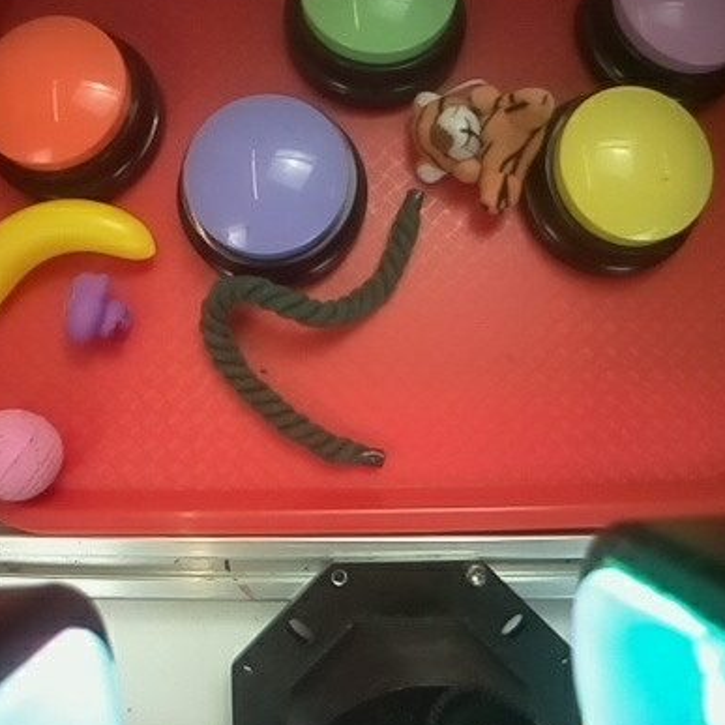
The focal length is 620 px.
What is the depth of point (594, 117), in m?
0.27
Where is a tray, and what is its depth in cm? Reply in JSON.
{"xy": [628, 448], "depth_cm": 29.4}
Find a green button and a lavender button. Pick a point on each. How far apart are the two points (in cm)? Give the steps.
Green button: pixel (377, 0), depth ≈ 26.7 cm
Lavender button: pixel (272, 175), depth ≈ 25.9 cm
Gap in the image plane ≈ 9.4 cm
Depth gap = 26.7 - 25.9 = 0.8 cm
Straight-line distance = √(gap in the image plane² + depth gap²) = √(9.4² + 0.8²) = 9.4 cm
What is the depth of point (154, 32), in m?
0.30
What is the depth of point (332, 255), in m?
0.28
